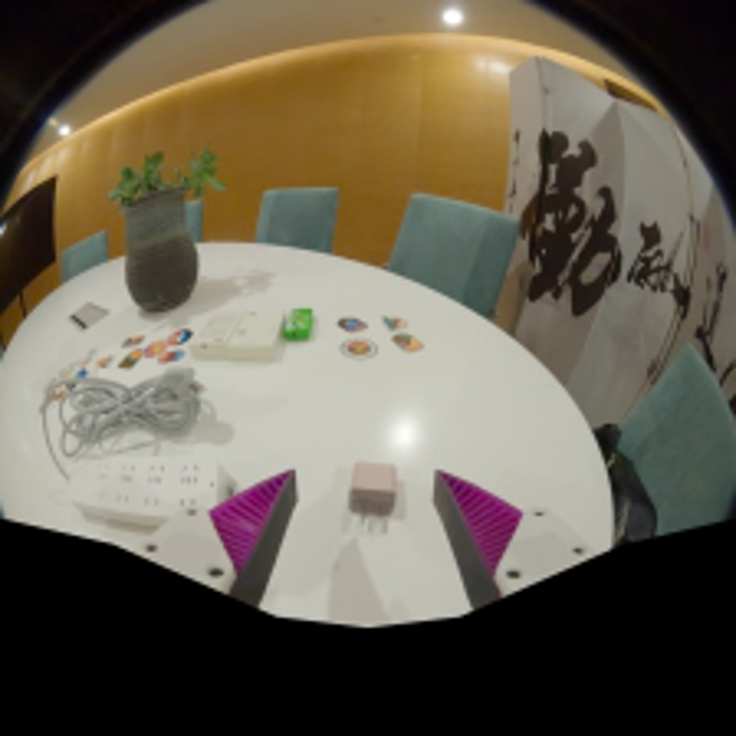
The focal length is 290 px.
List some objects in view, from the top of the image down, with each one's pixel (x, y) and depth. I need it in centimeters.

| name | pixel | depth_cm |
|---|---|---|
| teal chair | [195, 208] | 132.1 |
| teal chair | [303, 218] | 127.8 |
| teal chair | [464, 251] | 91.9 |
| dark gray vase | [162, 254] | 45.2 |
| green box | [297, 326] | 45.8 |
| round colorful sticker | [182, 336] | 46.0 |
| white power strip | [231, 336] | 41.4 |
| round colorful sticker | [353, 349] | 45.4 |
| round colorful sticker | [152, 349] | 42.0 |

